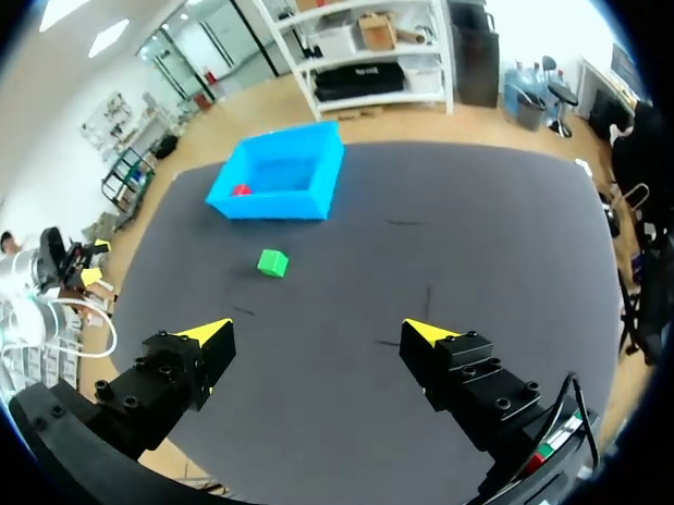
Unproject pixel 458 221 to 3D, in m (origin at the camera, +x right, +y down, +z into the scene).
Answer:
(0.171, -0.042, 0.290)

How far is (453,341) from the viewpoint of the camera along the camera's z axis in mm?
74

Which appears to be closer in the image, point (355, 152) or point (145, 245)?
point (355, 152)

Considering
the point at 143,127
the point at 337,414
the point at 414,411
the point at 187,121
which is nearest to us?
the point at 414,411

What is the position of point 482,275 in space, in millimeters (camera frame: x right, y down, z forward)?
(184, 31, 249)

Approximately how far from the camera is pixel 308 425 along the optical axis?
231mm

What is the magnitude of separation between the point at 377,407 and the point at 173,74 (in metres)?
4.839

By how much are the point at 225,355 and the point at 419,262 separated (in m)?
0.252

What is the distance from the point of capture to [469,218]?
0.939 ft

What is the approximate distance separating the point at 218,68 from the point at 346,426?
4.370 m

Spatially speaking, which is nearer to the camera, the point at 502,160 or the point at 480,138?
the point at 502,160

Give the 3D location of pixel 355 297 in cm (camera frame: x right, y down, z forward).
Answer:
(2.4, 5.8, 29.1)

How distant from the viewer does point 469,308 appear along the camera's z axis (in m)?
0.239

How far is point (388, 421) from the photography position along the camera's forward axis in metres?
0.210

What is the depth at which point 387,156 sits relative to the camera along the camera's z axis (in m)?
0.381

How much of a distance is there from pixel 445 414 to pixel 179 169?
322.4cm

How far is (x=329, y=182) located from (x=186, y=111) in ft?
15.096

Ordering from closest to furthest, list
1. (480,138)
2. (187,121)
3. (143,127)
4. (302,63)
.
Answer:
(480,138) → (302,63) → (143,127) → (187,121)

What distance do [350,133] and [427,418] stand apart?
1.725 m

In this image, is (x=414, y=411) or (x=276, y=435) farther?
(x=276, y=435)

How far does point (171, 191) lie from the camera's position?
608 mm

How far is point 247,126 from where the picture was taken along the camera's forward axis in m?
2.112

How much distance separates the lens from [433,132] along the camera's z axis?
131.5 centimetres
